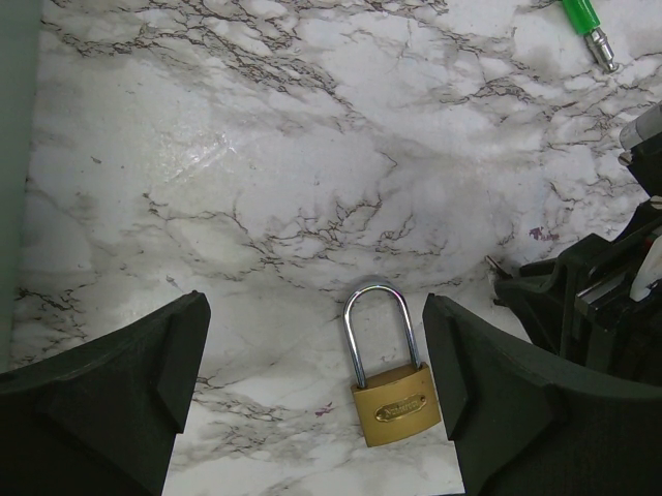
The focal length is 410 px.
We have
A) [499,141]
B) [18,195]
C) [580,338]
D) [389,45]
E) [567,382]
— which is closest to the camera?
[567,382]

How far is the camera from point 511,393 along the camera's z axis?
7.8 centimetres

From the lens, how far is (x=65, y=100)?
0.751 feet

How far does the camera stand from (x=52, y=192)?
23.5cm

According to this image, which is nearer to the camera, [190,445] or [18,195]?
[18,195]

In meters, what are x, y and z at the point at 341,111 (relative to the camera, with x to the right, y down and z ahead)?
(0.005, -0.091, 0.258)

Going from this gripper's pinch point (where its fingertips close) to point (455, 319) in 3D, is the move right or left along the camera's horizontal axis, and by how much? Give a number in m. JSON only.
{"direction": "right", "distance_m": 0.041}

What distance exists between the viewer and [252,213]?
0.844ft

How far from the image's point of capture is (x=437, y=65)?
0.868 feet

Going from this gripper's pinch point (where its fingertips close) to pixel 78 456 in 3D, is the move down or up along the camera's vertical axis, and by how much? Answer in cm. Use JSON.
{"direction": "down", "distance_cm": 1.9}

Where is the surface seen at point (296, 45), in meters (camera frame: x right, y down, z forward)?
(-0.023, -0.127, 0.247)

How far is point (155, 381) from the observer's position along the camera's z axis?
0.10m

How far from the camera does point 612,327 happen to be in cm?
16.5

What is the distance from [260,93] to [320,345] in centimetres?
16.8

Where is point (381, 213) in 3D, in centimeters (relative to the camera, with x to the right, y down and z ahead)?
(3.1, -2.7, 27.2)

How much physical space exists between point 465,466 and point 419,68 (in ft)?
0.78

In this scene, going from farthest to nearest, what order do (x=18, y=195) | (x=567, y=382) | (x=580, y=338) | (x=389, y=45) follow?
(x=389, y=45) → (x=18, y=195) → (x=580, y=338) → (x=567, y=382)

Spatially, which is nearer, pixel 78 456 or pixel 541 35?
pixel 78 456

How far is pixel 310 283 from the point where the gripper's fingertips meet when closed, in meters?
0.12

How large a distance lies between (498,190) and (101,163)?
0.845 feet

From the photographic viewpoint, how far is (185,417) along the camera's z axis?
0.13 m

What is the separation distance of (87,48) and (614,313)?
0.30 meters

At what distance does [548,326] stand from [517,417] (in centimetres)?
18.5

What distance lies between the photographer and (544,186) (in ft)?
0.96

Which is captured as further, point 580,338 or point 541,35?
point 541,35

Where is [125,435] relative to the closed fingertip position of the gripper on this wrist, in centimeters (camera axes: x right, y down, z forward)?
(-4.1, 2.3, -5.8)

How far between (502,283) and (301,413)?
0.17 metres
